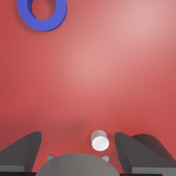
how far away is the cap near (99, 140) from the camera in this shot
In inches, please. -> It's roughly 8.9 in from the lens.
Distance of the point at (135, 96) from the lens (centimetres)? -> Approximately 22.9 cm.
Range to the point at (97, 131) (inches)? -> Somewhere near 9.3 in.
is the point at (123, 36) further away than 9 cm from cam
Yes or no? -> yes
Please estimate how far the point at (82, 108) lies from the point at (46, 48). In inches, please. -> Best guess: 3.8 in.
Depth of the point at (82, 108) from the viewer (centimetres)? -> It's 22.9 cm away.
